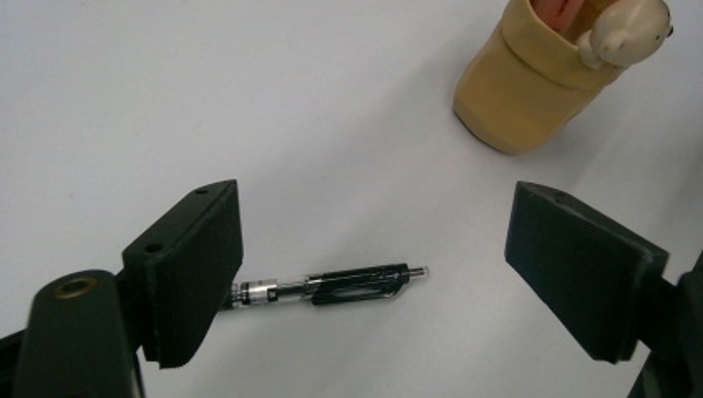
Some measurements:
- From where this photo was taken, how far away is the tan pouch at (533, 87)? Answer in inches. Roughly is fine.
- 7 inches
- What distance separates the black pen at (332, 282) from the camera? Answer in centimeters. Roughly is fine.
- 18 centimeters
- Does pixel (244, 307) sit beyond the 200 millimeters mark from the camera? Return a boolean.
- false
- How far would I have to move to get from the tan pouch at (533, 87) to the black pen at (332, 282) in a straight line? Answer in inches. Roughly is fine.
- 6 inches
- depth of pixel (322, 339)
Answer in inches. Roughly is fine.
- 7 inches
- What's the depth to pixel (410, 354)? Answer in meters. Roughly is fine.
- 0.18 meters
